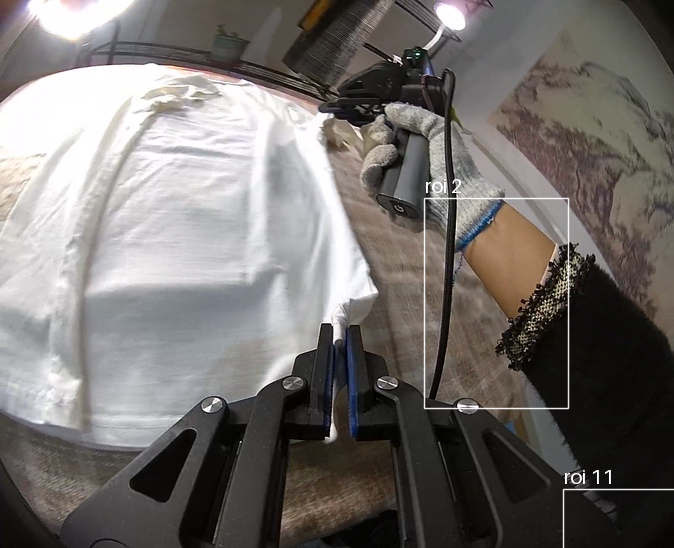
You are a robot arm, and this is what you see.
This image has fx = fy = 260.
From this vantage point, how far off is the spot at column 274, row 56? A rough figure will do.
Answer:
Approximately 99cm
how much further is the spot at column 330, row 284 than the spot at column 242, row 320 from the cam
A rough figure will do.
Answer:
Approximately 5cm
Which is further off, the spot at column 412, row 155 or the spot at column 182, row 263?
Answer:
The spot at column 412, row 155
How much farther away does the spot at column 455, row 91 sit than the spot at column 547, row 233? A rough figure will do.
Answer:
Approximately 36cm
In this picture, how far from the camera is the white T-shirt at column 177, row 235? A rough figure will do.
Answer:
Approximately 15cm
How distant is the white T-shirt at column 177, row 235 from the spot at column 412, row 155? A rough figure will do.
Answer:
Approximately 19cm
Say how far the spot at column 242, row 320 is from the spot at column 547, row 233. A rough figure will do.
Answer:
Approximately 111cm
